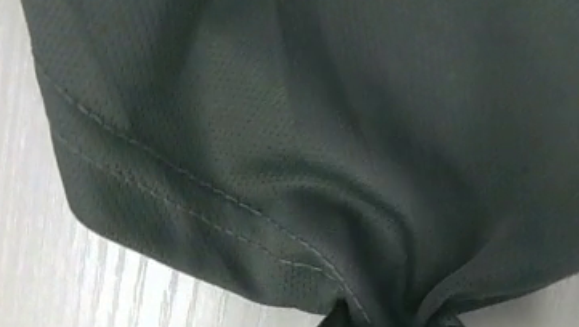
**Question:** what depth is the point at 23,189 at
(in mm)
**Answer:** 159

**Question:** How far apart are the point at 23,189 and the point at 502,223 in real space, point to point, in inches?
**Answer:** 4.0

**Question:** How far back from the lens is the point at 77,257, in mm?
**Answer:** 159

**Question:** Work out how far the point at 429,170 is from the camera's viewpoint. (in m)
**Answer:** 0.132

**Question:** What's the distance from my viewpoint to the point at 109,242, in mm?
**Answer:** 157

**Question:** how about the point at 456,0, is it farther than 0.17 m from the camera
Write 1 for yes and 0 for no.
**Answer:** 0

